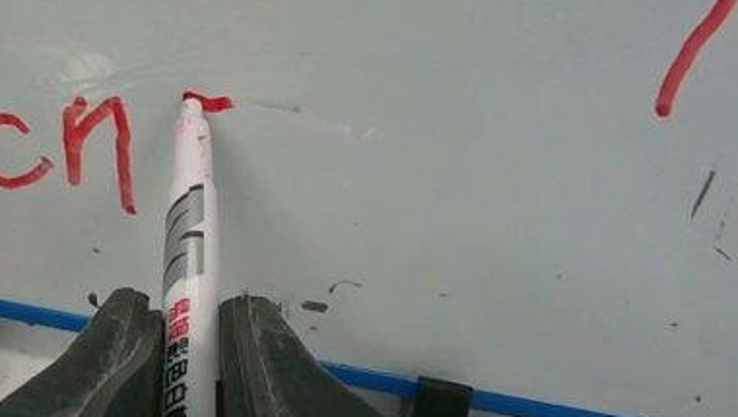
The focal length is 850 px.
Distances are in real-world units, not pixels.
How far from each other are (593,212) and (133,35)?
107 millimetres

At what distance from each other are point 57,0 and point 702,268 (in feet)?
0.50

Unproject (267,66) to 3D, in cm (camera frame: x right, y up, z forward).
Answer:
(-2.2, 3.1, 18.2)

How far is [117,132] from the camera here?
19.2 centimetres

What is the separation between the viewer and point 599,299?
0.664 ft

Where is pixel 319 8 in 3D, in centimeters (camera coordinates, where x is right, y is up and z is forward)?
(-1.1, 4.1, 17.6)

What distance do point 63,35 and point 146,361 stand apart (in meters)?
0.11

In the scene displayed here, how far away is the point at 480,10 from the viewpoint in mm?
174

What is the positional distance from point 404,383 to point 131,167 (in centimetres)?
8.7

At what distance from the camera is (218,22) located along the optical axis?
0.18 m

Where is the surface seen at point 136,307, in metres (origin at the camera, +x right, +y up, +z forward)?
(-0.036, -0.015, 0.126)

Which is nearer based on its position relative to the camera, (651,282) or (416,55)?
(416,55)

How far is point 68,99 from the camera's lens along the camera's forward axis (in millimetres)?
189

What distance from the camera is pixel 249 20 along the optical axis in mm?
178

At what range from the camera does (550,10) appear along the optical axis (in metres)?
0.17

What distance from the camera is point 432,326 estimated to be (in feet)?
0.69

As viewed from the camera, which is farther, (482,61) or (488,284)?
(488,284)

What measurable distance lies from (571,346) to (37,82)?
0.458 feet

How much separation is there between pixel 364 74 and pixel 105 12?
0.06 meters

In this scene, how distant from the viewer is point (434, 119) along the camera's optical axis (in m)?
0.18
